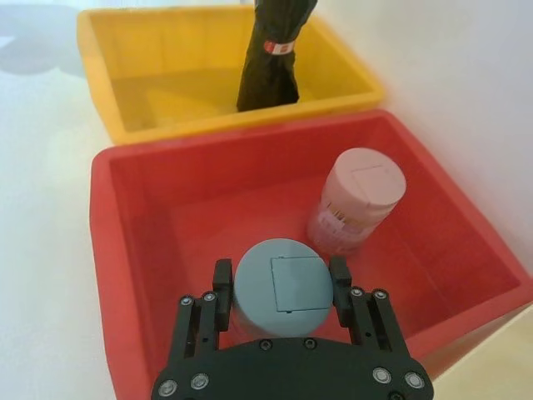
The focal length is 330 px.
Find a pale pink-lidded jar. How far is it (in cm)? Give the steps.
Location: (365, 187)
Opposite edges: (324, 188), (384, 218)
Apparent size = √((384 - 324)² + (218 - 188)²) = 67 px
Physical size ≈ 4.4 cm
Distance = focal length × physical size / apparent size = 330 × 4.4 / 67 = 21.7 cm
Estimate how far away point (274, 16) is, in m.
0.251
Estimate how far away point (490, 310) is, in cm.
18.6
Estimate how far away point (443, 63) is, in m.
0.270
